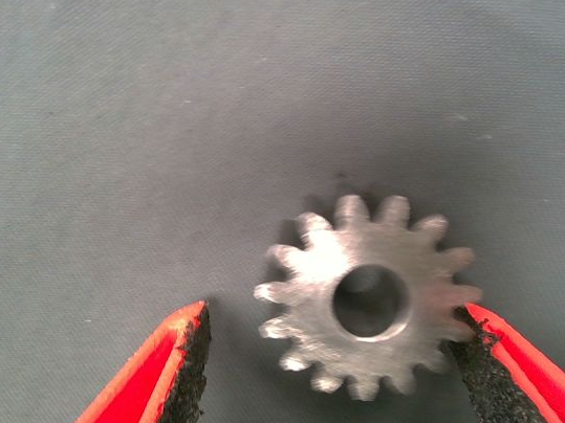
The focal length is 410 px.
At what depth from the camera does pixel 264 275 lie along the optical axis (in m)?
0.103

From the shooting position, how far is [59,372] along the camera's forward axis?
109 millimetres

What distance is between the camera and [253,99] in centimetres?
9.7

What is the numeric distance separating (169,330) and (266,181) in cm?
4.1

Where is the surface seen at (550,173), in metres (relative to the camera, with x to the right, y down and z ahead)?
(0.066, -0.009, 0.097)

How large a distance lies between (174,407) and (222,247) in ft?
0.135

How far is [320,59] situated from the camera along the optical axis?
0.095 meters

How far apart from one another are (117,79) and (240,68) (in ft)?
0.097

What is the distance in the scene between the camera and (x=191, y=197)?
0.101 m

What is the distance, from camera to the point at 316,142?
98mm

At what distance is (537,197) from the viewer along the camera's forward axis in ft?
0.320

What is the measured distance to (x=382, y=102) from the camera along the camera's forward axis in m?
0.096

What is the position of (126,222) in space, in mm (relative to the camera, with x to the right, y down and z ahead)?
(-39, 3, 103)

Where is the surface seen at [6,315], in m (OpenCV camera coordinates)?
(-0.073, 0.028, 0.108)

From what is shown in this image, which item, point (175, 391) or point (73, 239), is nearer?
point (175, 391)

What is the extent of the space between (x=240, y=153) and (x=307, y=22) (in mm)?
34

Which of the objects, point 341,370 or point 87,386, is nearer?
point 341,370

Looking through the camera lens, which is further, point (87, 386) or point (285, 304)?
point (87, 386)

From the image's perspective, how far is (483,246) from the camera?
10.0cm

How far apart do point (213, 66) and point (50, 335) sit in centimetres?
8.2
